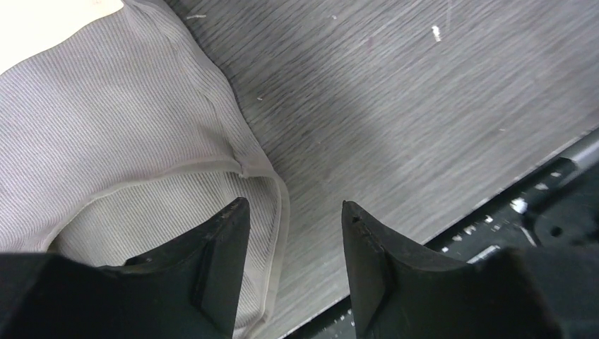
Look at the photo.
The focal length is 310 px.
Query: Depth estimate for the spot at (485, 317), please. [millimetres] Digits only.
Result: 40
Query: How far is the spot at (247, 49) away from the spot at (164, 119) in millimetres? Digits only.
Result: 58
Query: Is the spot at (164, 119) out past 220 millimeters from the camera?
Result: No
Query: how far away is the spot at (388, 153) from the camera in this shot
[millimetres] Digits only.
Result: 170
